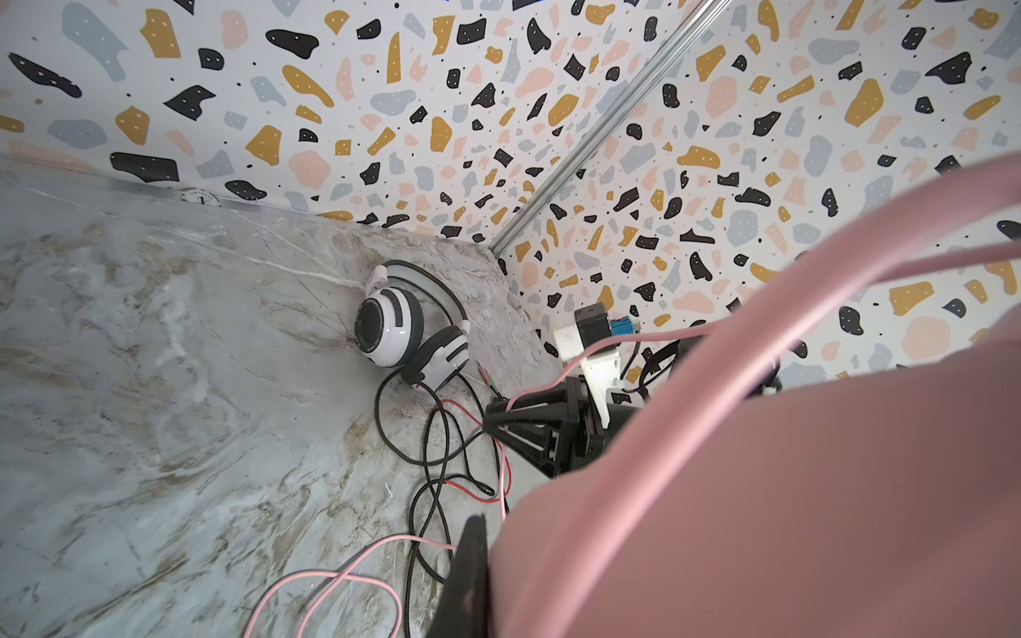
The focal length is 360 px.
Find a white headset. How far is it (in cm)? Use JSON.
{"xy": [388, 322], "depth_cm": 44.0}
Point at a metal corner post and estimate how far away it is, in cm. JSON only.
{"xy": [678, 43], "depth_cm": 66.9}
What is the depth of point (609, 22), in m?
0.578
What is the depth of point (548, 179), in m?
0.842
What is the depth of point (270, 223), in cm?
50.3
